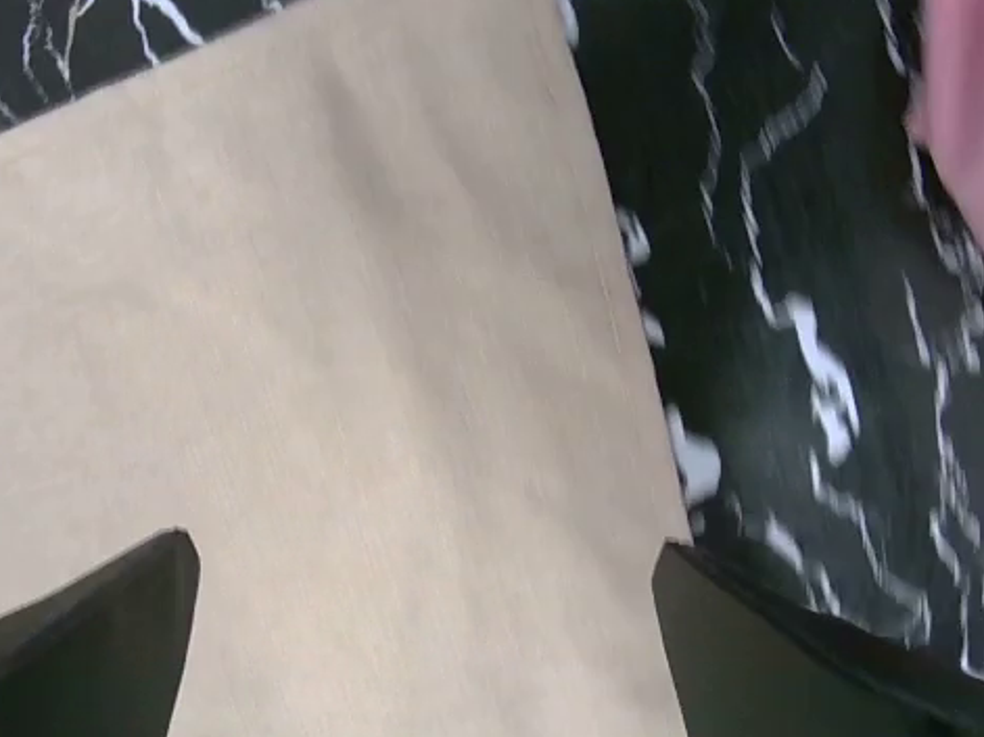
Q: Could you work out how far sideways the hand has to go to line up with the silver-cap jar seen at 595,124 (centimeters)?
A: not found
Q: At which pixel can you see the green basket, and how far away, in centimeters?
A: green basket not found
Q: With 29 centimetres more along my pointing direction, would I still be short of the napkin seen at 276,362? True or false?
A: false
